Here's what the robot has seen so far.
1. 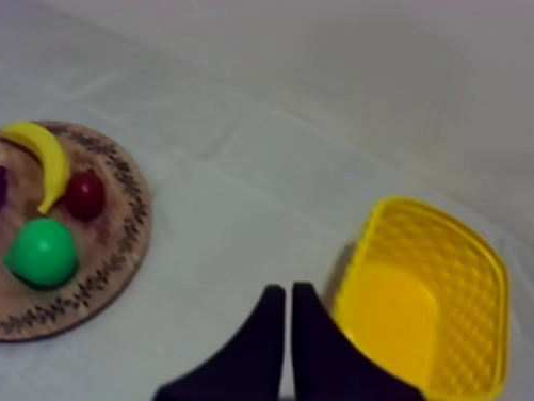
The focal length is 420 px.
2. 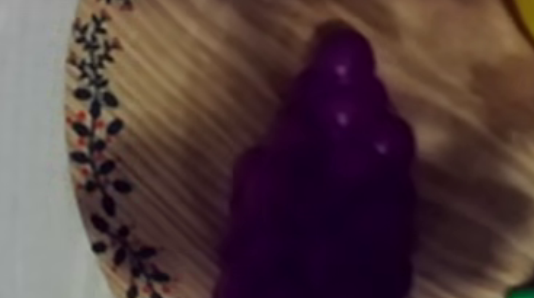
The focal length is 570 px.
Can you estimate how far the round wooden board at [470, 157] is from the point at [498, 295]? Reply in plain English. Straight-line distance, the point at [498, 295] to the round wooden board at [470, 157]: 2.1 in.
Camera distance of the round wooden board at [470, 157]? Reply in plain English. The round wooden board at [470, 157] appears at a camera distance of 7.1 in.
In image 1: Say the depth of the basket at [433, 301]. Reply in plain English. The basket at [433, 301] sits 15.8 in from the camera.
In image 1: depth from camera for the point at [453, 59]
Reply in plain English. Looking through the camera, the point at [453, 59] is about 18.2 in away.
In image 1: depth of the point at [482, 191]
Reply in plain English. Relative to the camera, the point at [482, 191] sits at a depth of 21.3 in.
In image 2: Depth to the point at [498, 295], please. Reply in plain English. The point at [498, 295] is at a depth of 7.4 in.
